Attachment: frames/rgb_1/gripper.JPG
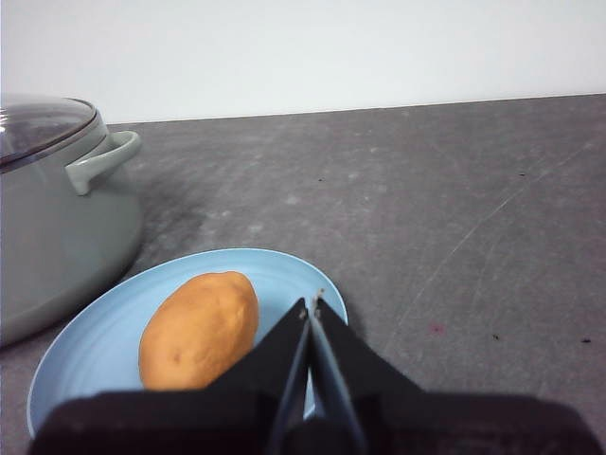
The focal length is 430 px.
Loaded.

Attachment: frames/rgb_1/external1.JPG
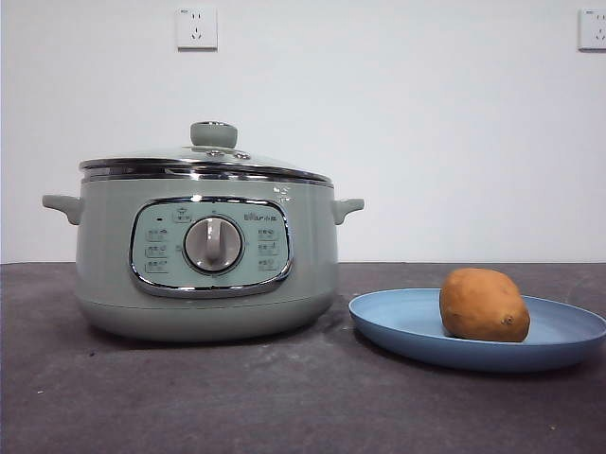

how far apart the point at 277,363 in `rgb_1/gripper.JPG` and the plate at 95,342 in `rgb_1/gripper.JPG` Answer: Just about 26.8 centimetres.
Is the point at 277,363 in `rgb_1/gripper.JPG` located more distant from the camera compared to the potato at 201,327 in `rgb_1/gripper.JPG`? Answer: No
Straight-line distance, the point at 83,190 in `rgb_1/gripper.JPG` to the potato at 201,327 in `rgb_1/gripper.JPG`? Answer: I'd say 15.6 centimetres.
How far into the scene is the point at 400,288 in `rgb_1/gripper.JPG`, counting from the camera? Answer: 33.2 centimetres.
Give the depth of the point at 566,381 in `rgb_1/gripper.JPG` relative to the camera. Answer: Depth: 24.6 centimetres.
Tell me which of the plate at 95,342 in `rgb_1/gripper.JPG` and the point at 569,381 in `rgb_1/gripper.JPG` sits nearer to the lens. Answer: Going with the point at 569,381 in `rgb_1/gripper.JPG`.
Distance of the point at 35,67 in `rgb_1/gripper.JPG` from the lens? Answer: It's roughly 82.8 centimetres from the lens.
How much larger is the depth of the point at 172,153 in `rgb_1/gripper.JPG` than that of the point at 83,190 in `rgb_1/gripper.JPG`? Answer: It's 35.5 centimetres farther away.
